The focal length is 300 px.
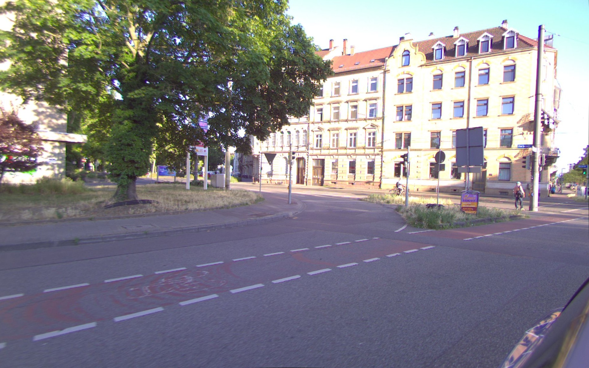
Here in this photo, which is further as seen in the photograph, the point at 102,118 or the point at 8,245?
the point at 102,118

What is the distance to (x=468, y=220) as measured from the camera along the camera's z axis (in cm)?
1135

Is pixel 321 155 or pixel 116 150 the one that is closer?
pixel 116 150

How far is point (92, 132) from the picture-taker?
15.7 metres

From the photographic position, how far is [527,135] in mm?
31919

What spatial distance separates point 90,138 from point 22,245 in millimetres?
10799

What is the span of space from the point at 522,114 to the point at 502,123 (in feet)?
6.16

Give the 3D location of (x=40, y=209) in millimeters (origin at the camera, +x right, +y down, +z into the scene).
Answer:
(-7633, 861, 9308)

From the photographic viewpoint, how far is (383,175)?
39653 mm

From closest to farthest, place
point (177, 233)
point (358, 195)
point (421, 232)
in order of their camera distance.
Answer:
1. point (177, 233)
2. point (421, 232)
3. point (358, 195)

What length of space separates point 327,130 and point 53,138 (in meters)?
31.4

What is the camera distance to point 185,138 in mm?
17769

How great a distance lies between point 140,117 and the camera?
37.4 ft

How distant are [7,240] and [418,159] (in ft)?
125

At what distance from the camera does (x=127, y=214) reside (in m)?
9.90

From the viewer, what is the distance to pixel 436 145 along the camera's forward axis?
36.7 metres

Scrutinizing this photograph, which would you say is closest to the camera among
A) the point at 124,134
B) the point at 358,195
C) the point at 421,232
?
the point at 421,232

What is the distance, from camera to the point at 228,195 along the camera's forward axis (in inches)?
698

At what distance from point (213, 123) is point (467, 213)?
38.1 feet

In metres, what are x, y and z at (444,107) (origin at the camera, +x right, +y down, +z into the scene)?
(18.19, -8.32, 36.03)

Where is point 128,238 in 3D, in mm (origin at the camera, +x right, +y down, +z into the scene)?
(-4129, 1416, 7768)

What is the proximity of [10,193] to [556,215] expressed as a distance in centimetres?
2566
